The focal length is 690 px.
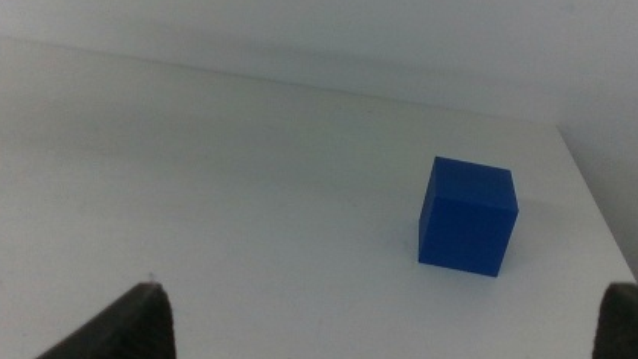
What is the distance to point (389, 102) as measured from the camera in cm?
63.7

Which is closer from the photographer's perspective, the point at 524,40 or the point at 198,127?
the point at 198,127

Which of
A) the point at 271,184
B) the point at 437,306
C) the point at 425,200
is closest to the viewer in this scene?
the point at 437,306

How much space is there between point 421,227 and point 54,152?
0.251 m

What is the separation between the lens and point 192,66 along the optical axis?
25.15 inches

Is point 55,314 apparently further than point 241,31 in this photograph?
No

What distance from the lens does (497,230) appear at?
15.71 inches

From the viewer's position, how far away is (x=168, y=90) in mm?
582

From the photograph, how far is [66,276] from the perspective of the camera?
0.378 metres

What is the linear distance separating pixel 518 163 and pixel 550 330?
20.5 cm

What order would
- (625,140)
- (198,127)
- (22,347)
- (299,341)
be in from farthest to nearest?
(625,140) → (198,127) → (299,341) → (22,347)

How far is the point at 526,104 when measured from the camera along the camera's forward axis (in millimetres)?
640

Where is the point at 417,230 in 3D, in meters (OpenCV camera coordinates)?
(0.067, 0.035, 0.465)

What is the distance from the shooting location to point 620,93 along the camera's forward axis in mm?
627

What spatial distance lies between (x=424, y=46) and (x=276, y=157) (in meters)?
0.191

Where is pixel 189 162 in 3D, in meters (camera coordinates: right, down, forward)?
(-0.092, -0.013, 0.494)

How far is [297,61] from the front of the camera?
2.081 feet

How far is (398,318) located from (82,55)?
15.12 inches

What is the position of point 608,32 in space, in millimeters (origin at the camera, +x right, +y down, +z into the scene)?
(257, -130, 599)

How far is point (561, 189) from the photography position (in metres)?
0.547

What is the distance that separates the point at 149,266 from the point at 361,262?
0.125 m

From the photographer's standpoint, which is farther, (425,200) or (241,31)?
(241,31)

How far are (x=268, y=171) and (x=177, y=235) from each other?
10.1cm
